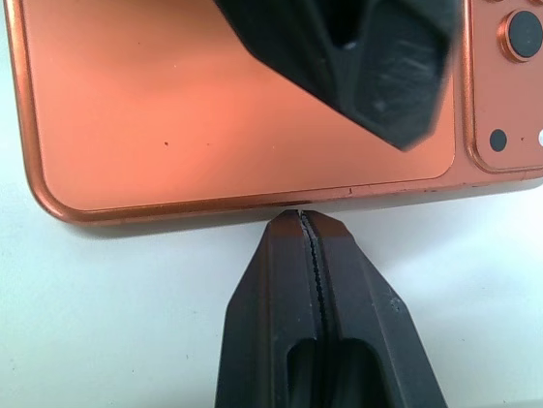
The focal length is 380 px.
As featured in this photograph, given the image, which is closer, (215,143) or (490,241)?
(215,143)

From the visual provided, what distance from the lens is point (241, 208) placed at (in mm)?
93

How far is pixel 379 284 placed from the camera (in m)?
0.068

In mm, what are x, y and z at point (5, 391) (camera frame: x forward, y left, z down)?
(82, 58, 41)

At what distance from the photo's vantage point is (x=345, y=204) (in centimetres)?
10.7

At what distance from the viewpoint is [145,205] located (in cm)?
8.8

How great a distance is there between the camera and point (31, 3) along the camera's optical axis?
3.04 inches

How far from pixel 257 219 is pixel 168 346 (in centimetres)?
3.8

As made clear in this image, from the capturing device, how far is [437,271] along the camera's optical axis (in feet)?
0.386

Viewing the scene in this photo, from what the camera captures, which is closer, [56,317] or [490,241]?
[56,317]

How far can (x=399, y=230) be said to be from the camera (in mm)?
116

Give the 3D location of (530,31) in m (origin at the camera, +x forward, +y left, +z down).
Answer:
(0.118, -0.081, -0.054)

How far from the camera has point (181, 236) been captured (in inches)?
3.74

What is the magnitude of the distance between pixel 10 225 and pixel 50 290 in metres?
0.018

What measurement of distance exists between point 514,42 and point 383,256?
0.077 m

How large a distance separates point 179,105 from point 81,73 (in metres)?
0.021

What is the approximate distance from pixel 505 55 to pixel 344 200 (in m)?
0.070

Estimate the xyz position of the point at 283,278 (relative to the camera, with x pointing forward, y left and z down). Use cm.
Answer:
(6.6, -0.2, 1.3)

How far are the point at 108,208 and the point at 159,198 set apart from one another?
0.011 meters

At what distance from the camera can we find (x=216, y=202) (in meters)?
0.092

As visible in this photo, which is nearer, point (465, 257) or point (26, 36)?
point (26, 36)
